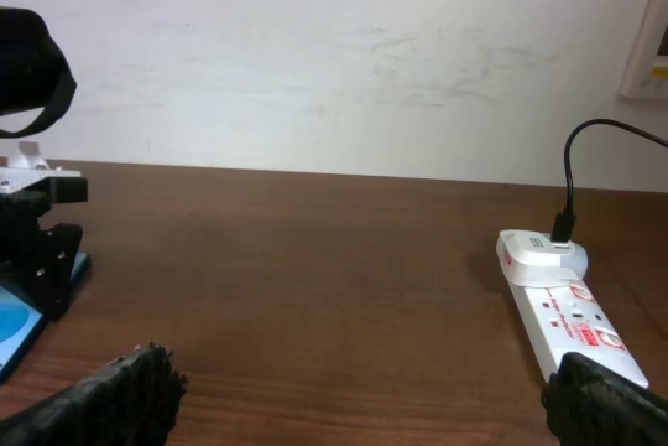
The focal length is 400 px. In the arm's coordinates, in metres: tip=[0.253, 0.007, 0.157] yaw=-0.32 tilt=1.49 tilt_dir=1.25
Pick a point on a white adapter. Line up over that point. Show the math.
White adapter: at (544, 268)
Going straight down, the gripper lands: below the picture
Offset right in the picture ≈ 0.154 m
Offset up in the picture ≈ 0.218 m
Picture right, in the arm's axes = (cos(yaw), sin(yaw)) = (cos(-0.32), sin(-0.32)) = (0.949, -0.315)
Picture up, in the arm's axes = (-sin(yaw), cos(yaw)) = (0.315, 0.949)
Move = offset right × picture right + offset up × picture up = 0.154 × (0.949, -0.315) + 0.218 × (0.315, 0.949) = (0.215, 0.158) m
Goal = tip + move = (0.253, 0.007) + (0.215, 0.158) = (0.468, 0.165) m
Distance to move = √(0.215² + 0.158²) = 0.267 m
Lined up to begin with (within 0.02 m)? 0.267 ≥ 0.02, so no
